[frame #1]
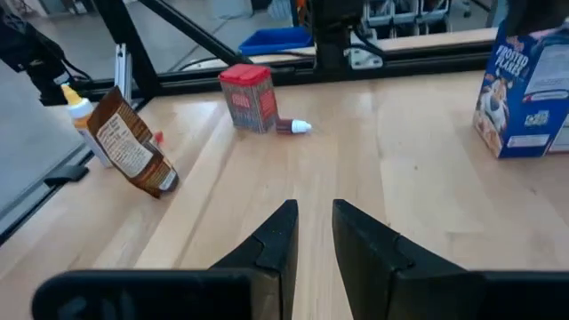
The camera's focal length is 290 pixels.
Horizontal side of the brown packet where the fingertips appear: right
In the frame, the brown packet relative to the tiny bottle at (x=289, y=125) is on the left.
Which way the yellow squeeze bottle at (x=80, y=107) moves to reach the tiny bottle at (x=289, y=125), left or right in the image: right.
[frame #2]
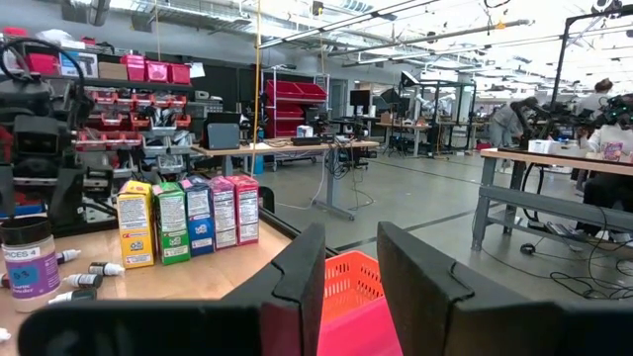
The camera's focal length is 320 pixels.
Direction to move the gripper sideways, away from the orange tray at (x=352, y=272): left.
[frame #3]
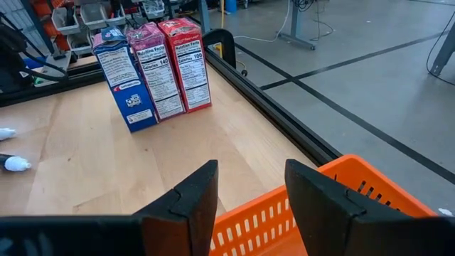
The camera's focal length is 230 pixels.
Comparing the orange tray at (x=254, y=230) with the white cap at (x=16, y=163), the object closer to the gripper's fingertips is the orange tray.
